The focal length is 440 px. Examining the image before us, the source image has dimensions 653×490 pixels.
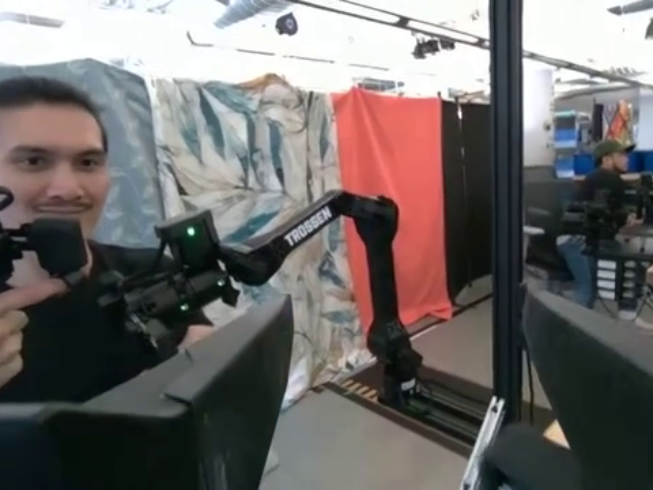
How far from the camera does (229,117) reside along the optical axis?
2243 mm

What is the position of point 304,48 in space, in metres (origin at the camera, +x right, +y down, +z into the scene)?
(-0.178, -1.617, 3.615)

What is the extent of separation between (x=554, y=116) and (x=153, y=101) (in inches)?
145.67

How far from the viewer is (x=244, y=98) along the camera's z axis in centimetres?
230.2

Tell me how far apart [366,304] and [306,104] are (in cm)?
135.3

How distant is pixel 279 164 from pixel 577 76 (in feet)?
10.638

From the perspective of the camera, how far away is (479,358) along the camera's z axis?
2.682 m

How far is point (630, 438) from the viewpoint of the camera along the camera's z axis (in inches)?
2.61

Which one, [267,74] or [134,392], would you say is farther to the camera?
[267,74]

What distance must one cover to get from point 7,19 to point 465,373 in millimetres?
3571

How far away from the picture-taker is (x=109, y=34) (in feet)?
10.517

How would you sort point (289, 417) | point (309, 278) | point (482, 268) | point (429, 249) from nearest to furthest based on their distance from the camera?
point (289, 417), point (309, 278), point (429, 249), point (482, 268)

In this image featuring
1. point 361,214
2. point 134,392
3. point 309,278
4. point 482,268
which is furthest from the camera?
point 482,268

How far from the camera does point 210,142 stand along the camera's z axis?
217.7cm

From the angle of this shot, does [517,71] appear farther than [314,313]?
No

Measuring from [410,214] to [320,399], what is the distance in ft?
4.991

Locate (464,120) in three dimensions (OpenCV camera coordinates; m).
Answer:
(1.184, -1.066, 3.661)

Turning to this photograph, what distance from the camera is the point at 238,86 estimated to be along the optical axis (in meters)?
2.276

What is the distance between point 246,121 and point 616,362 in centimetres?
238.1

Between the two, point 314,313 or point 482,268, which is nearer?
point 314,313

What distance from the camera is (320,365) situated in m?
2.726

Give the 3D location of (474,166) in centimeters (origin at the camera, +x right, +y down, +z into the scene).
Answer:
(129.5, -68.6, 374.6)

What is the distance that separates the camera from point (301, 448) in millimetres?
2042
